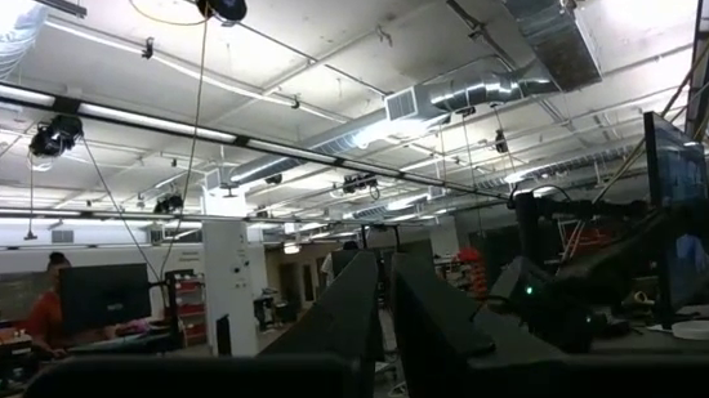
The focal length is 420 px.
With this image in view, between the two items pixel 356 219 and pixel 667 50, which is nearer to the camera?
pixel 667 50

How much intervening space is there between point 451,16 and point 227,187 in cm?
305.3

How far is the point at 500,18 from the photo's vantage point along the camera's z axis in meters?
3.08

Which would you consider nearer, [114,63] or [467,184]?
[114,63]

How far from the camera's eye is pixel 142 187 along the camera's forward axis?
4.96 m

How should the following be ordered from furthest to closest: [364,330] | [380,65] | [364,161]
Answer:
1. [364,161]
2. [380,65]
3. [364,330]

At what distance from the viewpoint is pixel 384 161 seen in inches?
195.27

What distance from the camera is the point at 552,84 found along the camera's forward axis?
3.38m

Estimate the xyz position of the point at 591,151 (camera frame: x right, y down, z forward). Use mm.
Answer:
(2752, -556, 4877)

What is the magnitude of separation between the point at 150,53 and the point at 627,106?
448.2 centimetres

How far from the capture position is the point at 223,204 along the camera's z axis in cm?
482.1

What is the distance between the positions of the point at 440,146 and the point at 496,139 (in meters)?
0.64

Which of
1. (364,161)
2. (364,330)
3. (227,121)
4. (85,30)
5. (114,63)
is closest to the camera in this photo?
(364,330)

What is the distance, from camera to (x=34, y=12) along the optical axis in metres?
1.83

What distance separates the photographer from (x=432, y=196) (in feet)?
16.23

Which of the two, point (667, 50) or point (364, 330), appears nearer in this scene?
point (364, 330)

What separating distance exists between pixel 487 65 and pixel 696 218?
10.818 feet

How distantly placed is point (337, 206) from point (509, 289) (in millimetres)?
4543

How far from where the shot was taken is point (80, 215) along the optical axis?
4.63 m

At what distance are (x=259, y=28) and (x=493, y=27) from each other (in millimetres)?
1739

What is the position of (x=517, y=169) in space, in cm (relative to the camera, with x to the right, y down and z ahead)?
(192.6, -35.1, 495.9)

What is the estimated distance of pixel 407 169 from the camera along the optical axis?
500.9cm

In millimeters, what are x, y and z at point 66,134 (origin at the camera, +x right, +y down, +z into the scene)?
(-2231, -499, 3158)
